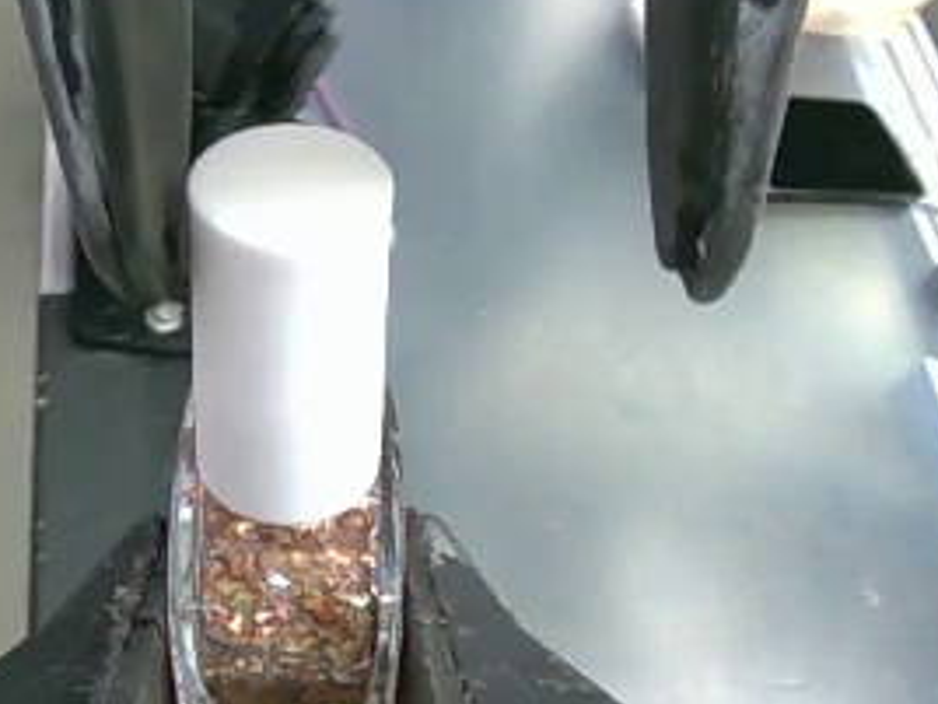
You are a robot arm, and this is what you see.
**Tell me how long the white cap at column 288, row 197 is, end to end.
a. 1.9 centimeters
b. 9.6 centimeters
c. 3.3 centimeters
d. 5.6 centimeters**
c

**how wide the white cap at column 288, row 197 is (centimeters)?**
1.4 centimeters

**How far is the bottle at column 288, row 485 from where the picture was taken?
a. 18.2 centimeters
b. 11.2 centimeters**
b

